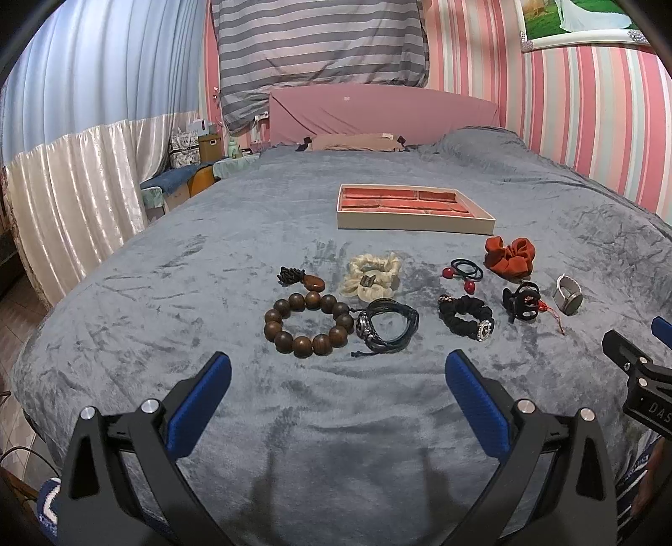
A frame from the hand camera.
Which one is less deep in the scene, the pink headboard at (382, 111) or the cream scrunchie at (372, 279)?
cream scrunchie

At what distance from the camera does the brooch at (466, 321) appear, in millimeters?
250

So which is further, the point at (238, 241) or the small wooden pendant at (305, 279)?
point at (238, 241)

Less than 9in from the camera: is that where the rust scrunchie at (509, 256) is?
no

